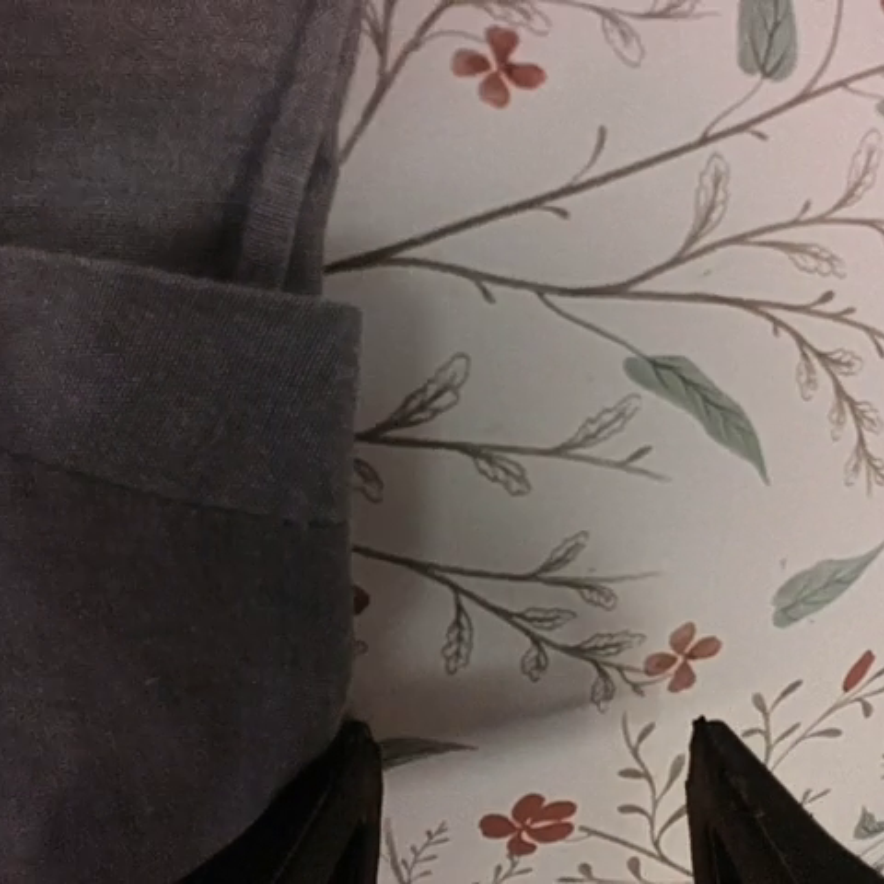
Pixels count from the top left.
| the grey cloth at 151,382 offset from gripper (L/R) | Left: 4.7 centimetres |
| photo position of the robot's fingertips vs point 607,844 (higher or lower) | Higher |
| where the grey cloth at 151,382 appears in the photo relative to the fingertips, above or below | Above |
